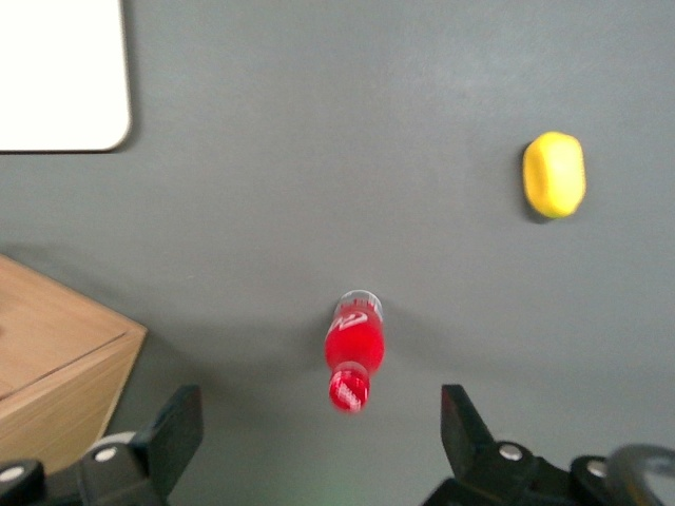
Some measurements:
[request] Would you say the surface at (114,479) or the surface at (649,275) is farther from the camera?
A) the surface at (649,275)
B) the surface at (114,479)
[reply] A
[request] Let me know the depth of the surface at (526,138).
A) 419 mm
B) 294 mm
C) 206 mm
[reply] A
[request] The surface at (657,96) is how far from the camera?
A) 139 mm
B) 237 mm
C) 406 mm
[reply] C
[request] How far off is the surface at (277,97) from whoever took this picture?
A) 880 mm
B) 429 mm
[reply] B
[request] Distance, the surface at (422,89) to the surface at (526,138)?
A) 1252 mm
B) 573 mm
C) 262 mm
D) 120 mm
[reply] D
